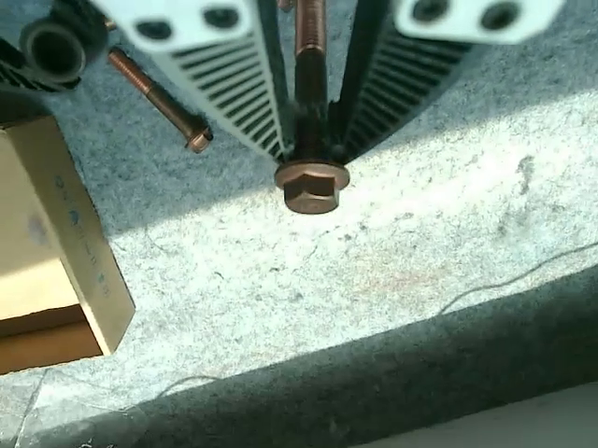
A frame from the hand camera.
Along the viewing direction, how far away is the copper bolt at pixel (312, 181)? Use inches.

4.3 inches

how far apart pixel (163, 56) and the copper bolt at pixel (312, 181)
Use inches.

1.9 inches

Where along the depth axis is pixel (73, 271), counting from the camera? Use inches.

9.9 inches

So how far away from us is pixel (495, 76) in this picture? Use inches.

10.4 inches

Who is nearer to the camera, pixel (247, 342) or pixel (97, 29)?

pixel (97, 29)

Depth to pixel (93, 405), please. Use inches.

14.2 inches

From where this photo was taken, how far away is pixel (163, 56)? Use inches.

3.1 inches

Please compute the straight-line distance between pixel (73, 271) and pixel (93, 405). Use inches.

6.8 inches

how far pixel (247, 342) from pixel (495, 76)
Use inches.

10.3 inches

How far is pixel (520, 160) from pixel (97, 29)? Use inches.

10.5 inches

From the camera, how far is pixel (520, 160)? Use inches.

11.3 inches

